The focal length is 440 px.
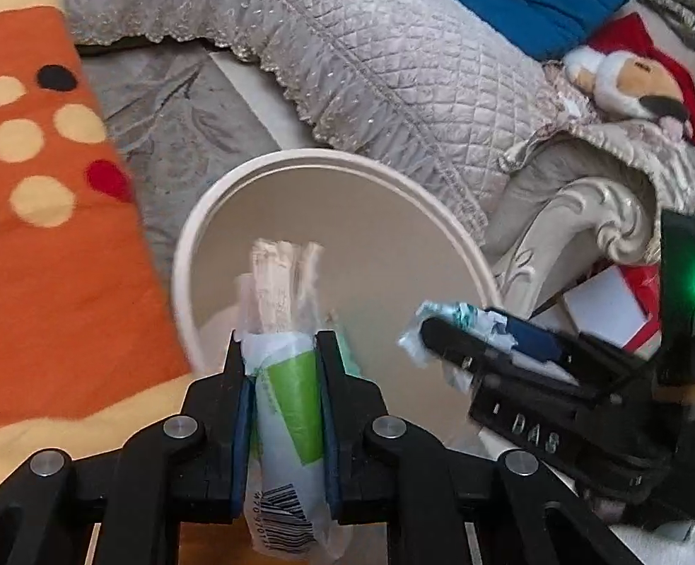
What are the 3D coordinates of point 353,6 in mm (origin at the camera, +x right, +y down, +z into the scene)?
(29, -522, 712)

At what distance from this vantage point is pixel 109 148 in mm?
208

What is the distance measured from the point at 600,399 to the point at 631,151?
438 millimetres

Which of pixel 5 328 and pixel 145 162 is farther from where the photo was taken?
pixel 145 162

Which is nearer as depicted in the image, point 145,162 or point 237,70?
point 145,162

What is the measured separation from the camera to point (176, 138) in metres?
0.848

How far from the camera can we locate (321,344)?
0.360 feet

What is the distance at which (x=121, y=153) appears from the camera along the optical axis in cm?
78.0

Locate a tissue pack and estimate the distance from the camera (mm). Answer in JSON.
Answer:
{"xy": [287, 402], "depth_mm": 94}

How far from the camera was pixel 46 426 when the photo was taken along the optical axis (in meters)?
0.127

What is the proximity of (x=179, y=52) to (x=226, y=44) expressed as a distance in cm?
12.9

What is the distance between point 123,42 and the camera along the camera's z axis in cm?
90.0

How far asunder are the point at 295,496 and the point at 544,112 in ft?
2.464

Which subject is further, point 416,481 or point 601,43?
point 601,43

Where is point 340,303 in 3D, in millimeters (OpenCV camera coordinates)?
(-8, 24, 521)

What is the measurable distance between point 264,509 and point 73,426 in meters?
0.092

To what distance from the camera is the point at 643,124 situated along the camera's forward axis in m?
0.641

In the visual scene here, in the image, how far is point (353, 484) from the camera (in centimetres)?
7.1
